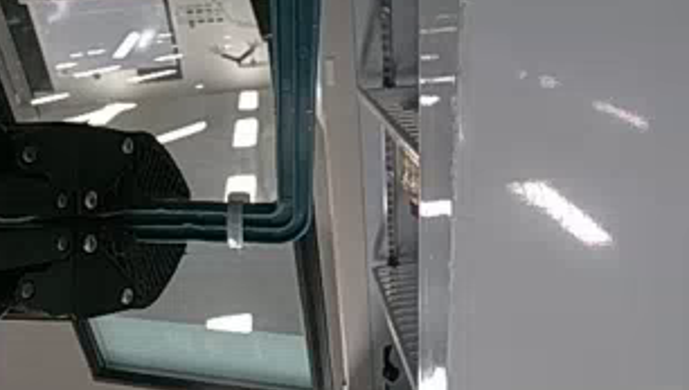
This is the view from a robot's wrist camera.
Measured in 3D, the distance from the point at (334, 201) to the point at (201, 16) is 36 cm.
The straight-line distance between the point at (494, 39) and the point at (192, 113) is 75 cm.
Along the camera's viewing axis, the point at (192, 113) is 84 cm out.
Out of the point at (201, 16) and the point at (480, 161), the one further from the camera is the point at (201, 16).
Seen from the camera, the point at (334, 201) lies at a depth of 75 cm.
